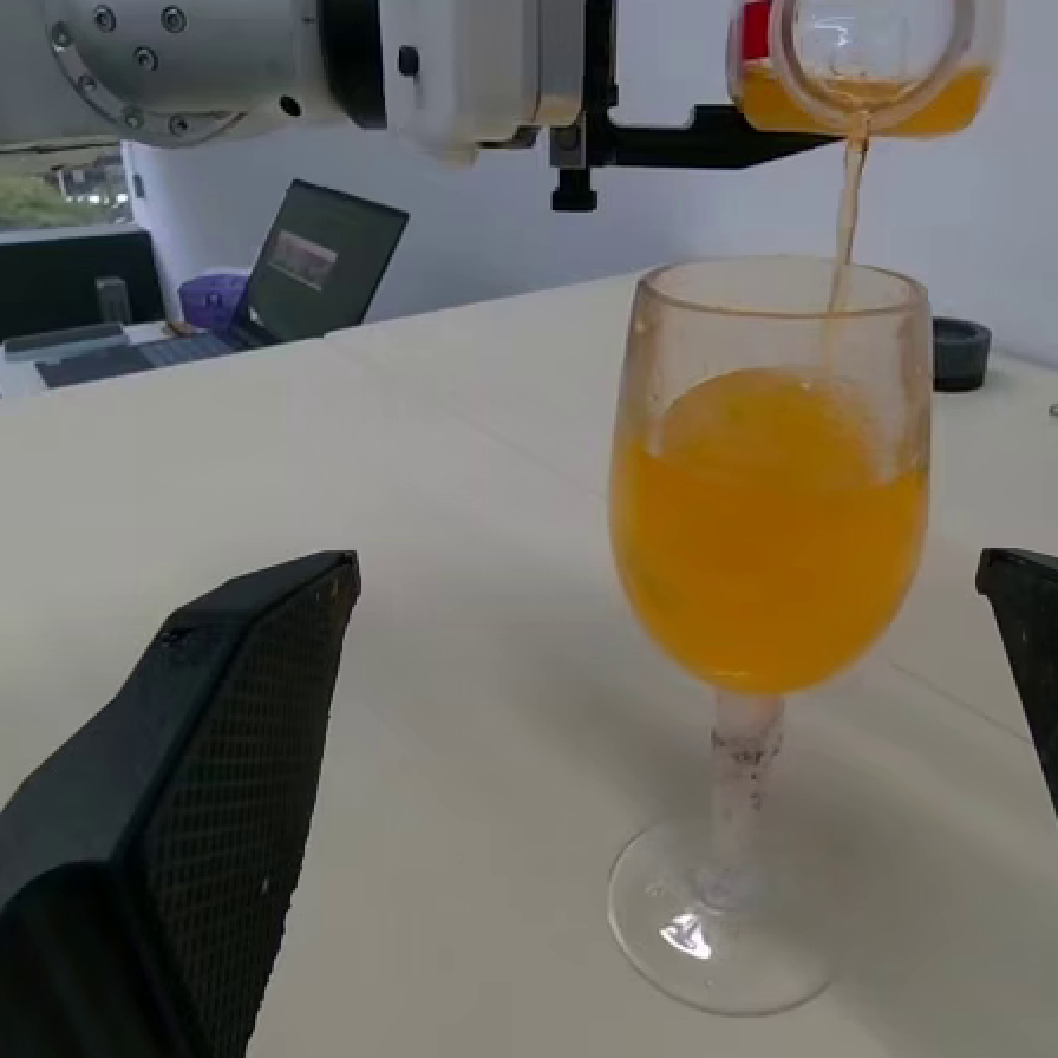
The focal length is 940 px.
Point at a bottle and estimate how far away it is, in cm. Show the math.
Location: (867, 24)
Edges: (730, 30), (1002, 30)
Size in the image = 1002 - 730 = 272 px
Actual size: about 5.4 cm
Depth = focal length * actual size / size in the image = 940 * 5.4 / 272 = 18.7 cm
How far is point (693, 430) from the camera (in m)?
0.18
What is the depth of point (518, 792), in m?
0.31
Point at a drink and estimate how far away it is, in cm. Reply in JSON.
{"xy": [768, 525], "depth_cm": 17.7}
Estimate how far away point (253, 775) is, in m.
0.07
